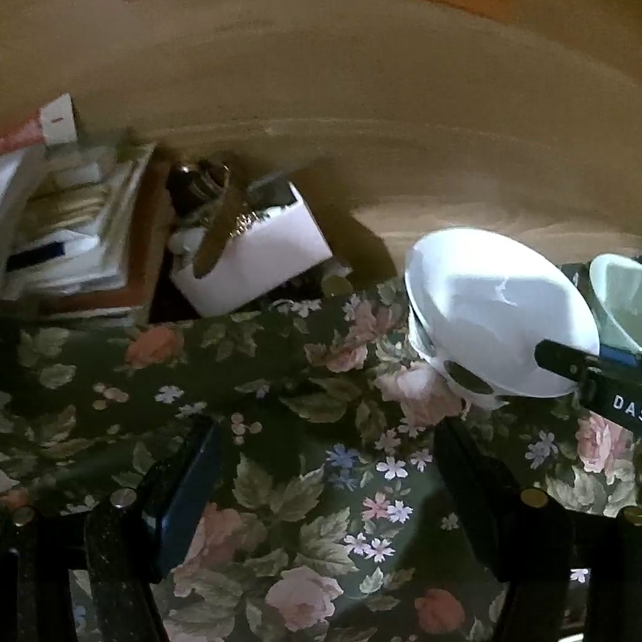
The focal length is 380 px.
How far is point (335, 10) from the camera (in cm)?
13.7
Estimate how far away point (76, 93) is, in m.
0.14
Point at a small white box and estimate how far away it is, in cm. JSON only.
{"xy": [280, 247], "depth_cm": 16.6}
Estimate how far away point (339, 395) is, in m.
0.22
